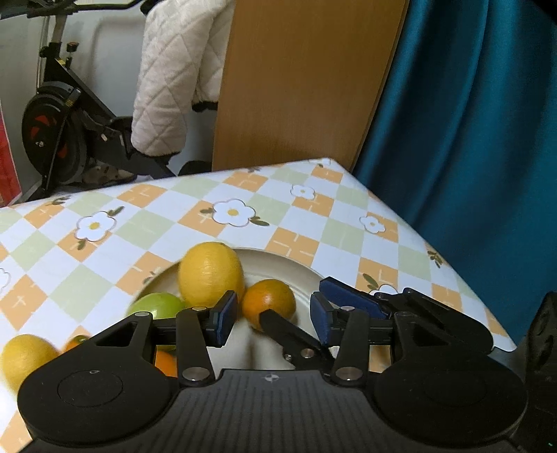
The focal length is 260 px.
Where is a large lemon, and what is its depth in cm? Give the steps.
Location: (209, 269)
Edge pixels: (178, 282), (241, 266)
Size in the image = √((241 − 178)² + (282 − 266)²) = 65 px
True size ≈ 5.2 cm
Distance = focal length × true size ÷ size in the image = 260 × 5.2 ÷ 65 = 20.8 cm
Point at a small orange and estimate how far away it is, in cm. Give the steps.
Location: (269, 293)
Edge pixels: (242, 313), (292, 292)
Size in the image = √((292 − 242)² + (313 − 292)²) = 54 px
True size ≈ 4.2 cm
Distance = focal length × true size ÷ size in the image = 260 × 4.2 ÷ 54 = 20.2 cm
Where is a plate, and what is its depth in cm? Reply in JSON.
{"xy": [248, 350], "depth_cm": 19.9}
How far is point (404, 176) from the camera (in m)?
0.48
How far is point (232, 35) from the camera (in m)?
0.37
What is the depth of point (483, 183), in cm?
32.3
